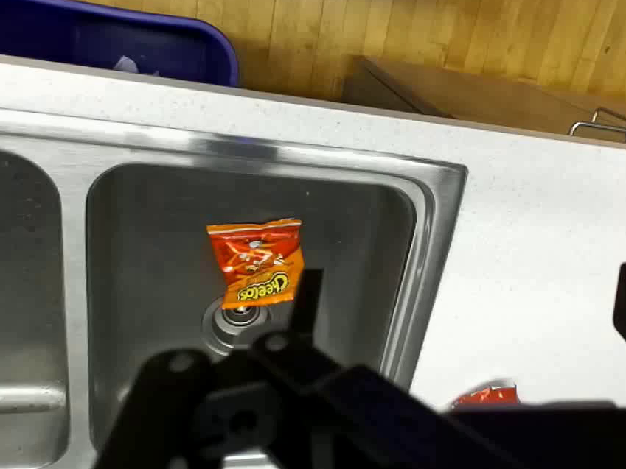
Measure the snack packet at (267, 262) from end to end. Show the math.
Real size ≈ 11.3 cm
Edges: (220, 267), (302, 259)
Size in pixels = √((302 − 220)² + (267 − 259)²) = 82 px
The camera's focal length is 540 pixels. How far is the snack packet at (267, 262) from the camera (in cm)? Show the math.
Depth = focal length × real size ÷ size in pixels = 540 × 11.3 ÷ 82 = 74.4 cm
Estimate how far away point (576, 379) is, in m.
0.841
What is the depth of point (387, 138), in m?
0.585
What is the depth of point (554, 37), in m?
1.489
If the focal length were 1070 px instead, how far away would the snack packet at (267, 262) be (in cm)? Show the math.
Depth = focal length × real size ÷ size in pixels = 1070 × 11.3 ÷ 82 = 147.5 cm
